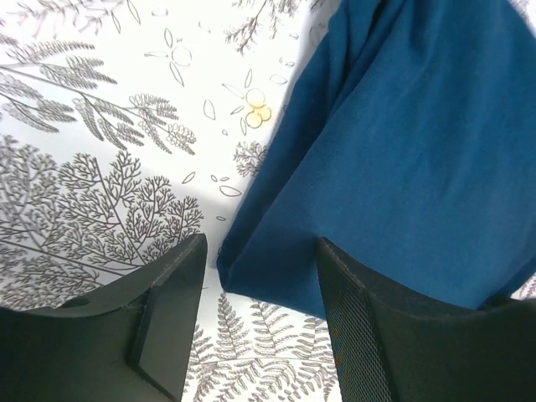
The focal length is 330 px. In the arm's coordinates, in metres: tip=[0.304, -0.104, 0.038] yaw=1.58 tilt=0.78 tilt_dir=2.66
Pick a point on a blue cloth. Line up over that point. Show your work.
Blue cloth: pixel (400, 158)
Where the gripper would land: (254, 240)
Gap right in the image: about 0.079 m
Gap up in the image: about 0.036 m
Image right, in the arm's axes = (cos(yaw), sin(yaw)) = (cos(1.58), sin(1.58)) = (-0.009, 1.000)
Image up, in the arm's axes = (-sin(yaw), cos(yaw)) = (-1.000, -0.009)
Move = gap right * image right + gap up * image up = 0.079 * (-0.009, 1.000) + 0.036 * (-1.000, -0.009) = (-0.037, 0.079) m
Target = tip + move = (0.304, -0.104) + (-0.037, 0.079) = (0.267, -0.025) m
Distance to move = sqrt((-0.037)^2 + 0.079^2) = 0.087 m
Lined up before the move (within 0.02 m)? 0.087 >= 0.02, so no
